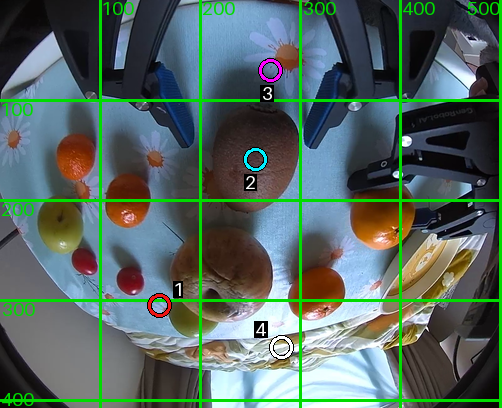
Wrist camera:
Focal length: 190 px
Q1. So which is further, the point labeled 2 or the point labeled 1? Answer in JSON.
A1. {"answer": "point labeled 1"}

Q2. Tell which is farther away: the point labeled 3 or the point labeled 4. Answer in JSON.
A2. {"answer": "point labeled 4"}

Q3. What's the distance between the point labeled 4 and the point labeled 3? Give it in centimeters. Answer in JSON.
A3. {"answer_cm": 98.4}

